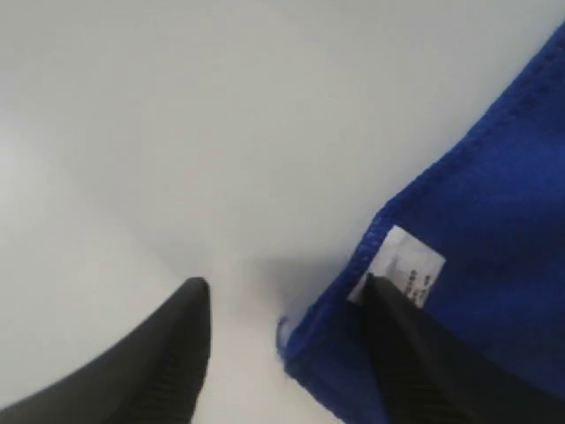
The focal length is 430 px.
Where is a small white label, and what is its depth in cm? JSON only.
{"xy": [410, 264], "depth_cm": 13.0}
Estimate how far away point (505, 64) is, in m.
0.137
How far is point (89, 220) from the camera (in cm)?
14.9
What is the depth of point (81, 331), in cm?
15.4
